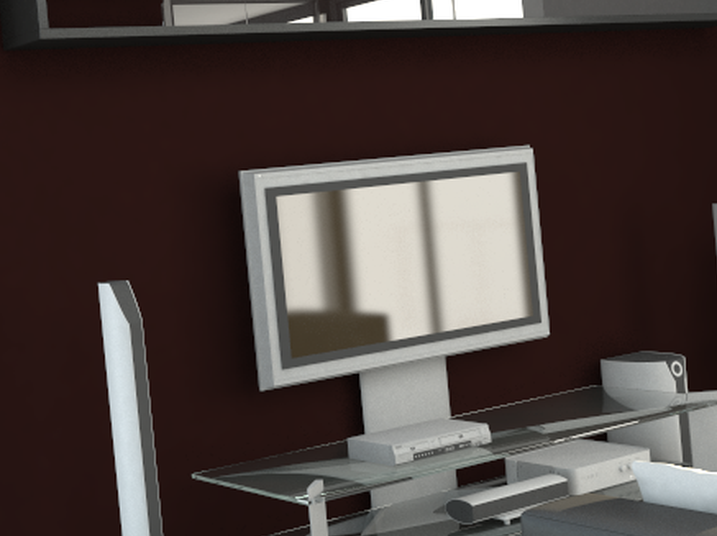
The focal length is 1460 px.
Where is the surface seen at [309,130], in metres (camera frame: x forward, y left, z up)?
(5.64, 0.19, 0.54)

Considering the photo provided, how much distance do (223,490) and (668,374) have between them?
2048 millimetres

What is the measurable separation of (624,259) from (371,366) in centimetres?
164

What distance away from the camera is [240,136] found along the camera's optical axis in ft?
17.9

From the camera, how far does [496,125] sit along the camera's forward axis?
6.22 meters

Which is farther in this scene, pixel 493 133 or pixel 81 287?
pixel 493 133

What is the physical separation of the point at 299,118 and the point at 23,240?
124 cm

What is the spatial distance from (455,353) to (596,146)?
1312mm

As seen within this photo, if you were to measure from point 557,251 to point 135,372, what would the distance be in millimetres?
2359

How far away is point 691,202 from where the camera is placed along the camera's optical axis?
6945 millimetres

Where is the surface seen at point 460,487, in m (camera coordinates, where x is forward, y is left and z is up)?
(5.98, -0.41, -0.89)

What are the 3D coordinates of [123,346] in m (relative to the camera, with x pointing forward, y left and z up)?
(4.73, 0.77, -0.26)

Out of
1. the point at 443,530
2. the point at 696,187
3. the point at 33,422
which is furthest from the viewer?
the point at 696,187

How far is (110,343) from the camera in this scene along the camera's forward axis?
476cm

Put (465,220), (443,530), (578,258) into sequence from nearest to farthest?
(443,530) → (465,220) → (578,258)

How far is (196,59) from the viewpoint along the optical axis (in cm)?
533

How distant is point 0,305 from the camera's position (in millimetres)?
4877

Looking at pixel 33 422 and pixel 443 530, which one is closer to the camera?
pixel 33 422

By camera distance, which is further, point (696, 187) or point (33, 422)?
point (696, 187)

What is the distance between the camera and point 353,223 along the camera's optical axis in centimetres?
552

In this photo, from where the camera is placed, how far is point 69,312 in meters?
5.03

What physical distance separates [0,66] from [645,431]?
3.17 metres

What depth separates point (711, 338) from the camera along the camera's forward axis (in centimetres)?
702
